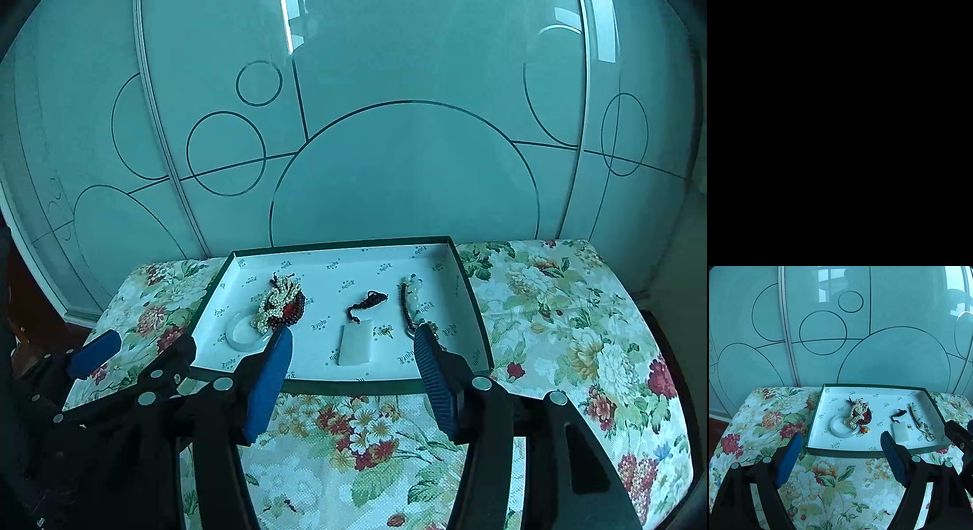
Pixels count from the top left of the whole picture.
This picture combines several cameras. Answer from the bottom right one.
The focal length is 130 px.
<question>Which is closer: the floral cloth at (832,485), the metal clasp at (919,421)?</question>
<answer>the floral cloth</answer>
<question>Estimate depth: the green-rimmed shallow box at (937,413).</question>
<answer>27.0 centimetres</answer>
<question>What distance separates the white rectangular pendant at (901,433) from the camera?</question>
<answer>25.6 centimetres</answer>
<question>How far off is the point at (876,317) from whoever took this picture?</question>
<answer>30.0 centimetres</answer>
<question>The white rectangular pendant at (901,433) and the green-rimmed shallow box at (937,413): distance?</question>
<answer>13.8 centimetres</answer>
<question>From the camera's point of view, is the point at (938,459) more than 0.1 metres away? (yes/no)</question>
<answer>yes</answer>
